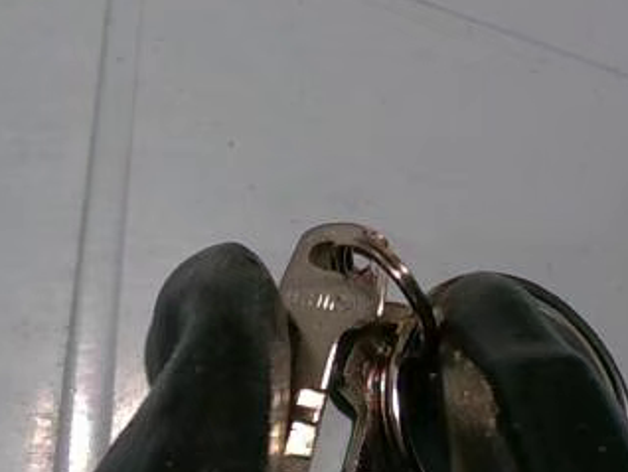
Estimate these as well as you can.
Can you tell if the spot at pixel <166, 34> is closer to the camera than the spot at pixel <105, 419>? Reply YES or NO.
NO.
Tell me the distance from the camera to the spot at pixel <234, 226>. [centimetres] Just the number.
11.5
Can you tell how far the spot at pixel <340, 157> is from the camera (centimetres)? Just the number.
12.7
